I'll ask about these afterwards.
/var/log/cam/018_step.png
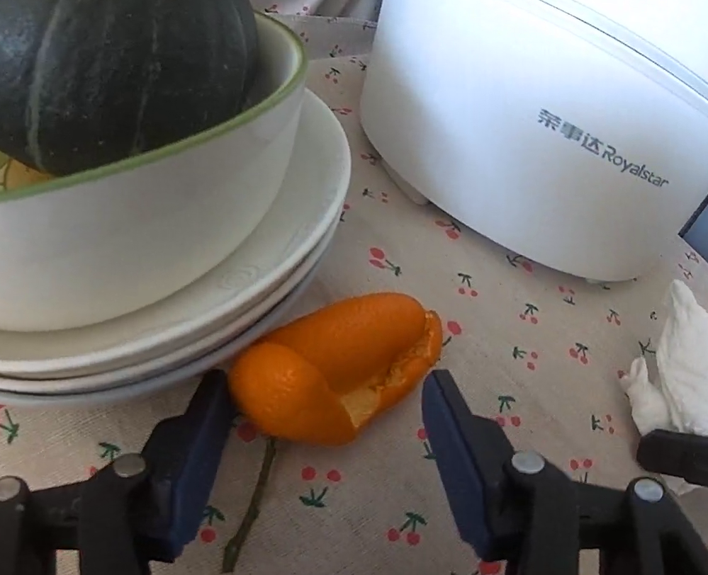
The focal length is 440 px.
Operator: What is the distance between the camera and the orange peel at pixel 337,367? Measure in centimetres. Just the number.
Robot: 11.3
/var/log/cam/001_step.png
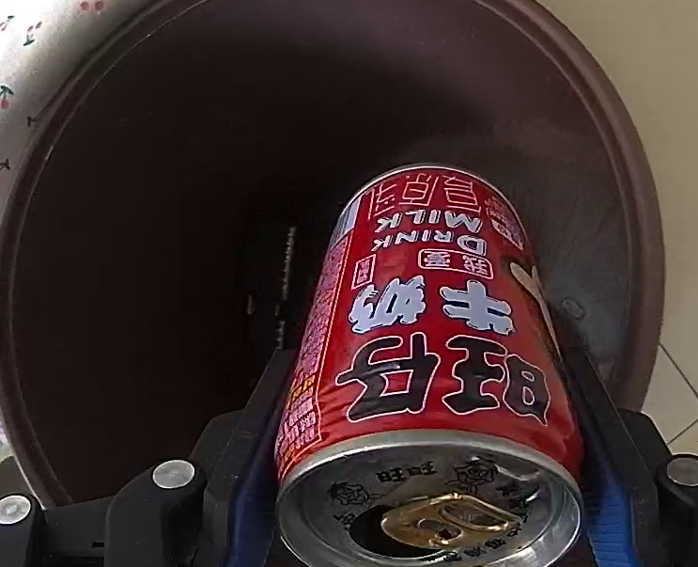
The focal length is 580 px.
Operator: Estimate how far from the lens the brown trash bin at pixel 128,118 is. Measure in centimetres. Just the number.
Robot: 24.9
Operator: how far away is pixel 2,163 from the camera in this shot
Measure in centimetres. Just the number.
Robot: 22.5
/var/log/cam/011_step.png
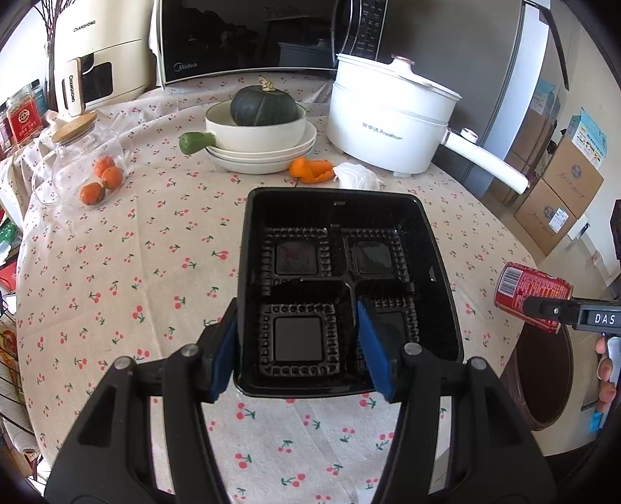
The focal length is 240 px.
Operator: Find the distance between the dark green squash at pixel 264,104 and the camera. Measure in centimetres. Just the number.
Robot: 27.7
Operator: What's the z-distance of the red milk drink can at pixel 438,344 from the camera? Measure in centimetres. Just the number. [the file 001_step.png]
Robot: 8.9
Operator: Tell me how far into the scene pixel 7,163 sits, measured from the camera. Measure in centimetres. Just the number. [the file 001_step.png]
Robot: 22.7
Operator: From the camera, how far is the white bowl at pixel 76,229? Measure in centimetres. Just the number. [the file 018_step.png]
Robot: 6.6
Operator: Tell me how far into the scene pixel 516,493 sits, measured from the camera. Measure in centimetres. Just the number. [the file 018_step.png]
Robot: 7.5
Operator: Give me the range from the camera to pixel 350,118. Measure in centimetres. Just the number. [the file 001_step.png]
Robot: 28.7
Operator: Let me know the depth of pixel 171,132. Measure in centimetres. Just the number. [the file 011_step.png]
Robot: 37.3
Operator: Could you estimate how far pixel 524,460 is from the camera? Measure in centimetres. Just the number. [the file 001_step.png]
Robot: 7.7
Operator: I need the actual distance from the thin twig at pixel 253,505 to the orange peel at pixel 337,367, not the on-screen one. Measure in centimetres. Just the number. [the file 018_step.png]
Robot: 4.5
